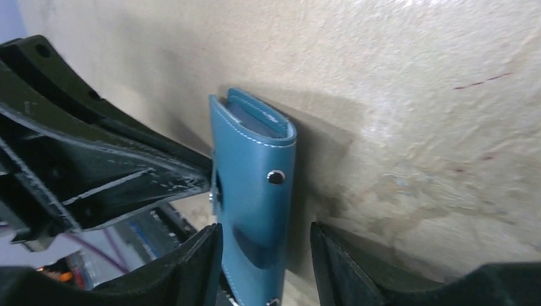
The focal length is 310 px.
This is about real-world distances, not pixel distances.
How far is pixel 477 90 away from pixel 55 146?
18.2cm

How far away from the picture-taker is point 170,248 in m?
0.32

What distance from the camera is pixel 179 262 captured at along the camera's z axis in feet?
0.28

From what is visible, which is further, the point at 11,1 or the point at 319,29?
the point at 11,1

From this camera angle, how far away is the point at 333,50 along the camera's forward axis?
11.8 cm

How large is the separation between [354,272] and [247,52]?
0.11m

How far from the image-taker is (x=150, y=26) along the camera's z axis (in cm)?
21.6

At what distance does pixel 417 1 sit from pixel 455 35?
15 millimetres

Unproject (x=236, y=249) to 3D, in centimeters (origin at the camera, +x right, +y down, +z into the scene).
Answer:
(-1.7, 4.9, 15.4)

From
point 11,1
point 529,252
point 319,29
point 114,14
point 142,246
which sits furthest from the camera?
point 11,1

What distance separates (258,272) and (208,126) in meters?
0.10

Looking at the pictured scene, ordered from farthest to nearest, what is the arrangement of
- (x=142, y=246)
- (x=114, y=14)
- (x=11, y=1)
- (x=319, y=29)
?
1. (x=11, y=1)
2. (x=142, y=246)
3. (x=114, y=14)
4. (x=319, y=29)

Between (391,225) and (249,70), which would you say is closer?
(391,225)

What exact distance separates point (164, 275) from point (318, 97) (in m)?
0.09

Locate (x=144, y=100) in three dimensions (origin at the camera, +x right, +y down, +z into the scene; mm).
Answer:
(-106, -44, 260)

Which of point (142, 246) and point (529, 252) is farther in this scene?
point (142, 246)

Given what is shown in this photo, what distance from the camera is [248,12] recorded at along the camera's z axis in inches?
5.69

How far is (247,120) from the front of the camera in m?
0.14

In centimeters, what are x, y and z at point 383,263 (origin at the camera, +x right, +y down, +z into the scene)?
(3.2, 3.1, 8.6)

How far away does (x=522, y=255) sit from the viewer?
0.301 feet

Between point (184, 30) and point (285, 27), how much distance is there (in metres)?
0.08

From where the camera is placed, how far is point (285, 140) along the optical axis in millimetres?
112

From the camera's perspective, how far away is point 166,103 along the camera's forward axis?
233mm
